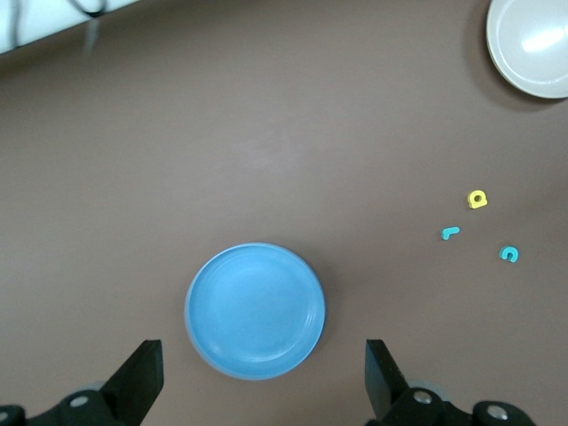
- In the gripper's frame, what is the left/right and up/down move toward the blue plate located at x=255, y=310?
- 3.7 centimeters left, then 10.5 centimeters down.
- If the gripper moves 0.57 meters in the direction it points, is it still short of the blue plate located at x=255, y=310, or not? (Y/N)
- N
